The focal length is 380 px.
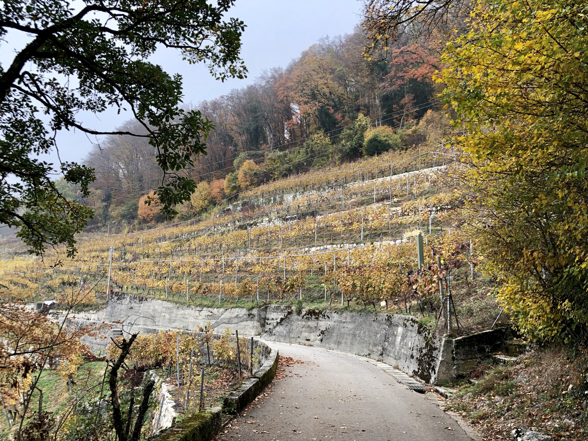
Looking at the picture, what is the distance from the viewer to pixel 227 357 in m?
13.0

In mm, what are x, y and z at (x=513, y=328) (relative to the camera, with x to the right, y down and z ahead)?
(4066, 2004, 6999)

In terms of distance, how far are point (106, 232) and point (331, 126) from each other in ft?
125

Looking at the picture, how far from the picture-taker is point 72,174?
15.5ft

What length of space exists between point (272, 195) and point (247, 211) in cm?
322

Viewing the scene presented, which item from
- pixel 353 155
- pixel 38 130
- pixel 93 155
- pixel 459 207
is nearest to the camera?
pixel 38 130

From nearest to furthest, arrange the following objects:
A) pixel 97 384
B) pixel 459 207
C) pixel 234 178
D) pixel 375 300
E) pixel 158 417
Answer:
pixel 97 384 → pixel 459 207 → pixel 158 417 → pixel 375 300 → pixel 234 178

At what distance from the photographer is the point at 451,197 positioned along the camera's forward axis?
1624cm

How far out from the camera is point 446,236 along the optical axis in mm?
11844

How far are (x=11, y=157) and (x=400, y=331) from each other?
31.0ft

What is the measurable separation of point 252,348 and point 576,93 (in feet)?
26.7

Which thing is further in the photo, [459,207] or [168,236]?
[168,236]

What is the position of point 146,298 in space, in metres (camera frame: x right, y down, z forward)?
(-10.43, 5.51, 26.60)

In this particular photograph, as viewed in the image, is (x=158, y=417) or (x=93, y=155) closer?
(x=158, y=417)

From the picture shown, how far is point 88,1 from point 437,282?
351 inches

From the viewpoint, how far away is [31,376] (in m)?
9.73

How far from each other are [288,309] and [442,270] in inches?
388

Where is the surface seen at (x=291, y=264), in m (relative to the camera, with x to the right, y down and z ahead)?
(-0.15, 2.51, 21.55)

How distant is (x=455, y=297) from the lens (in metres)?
10.3

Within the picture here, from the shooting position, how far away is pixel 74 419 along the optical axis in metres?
8.02

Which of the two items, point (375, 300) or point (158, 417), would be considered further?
point (375, 300)

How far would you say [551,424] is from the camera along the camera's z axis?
181 inches

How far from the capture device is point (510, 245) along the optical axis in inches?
214
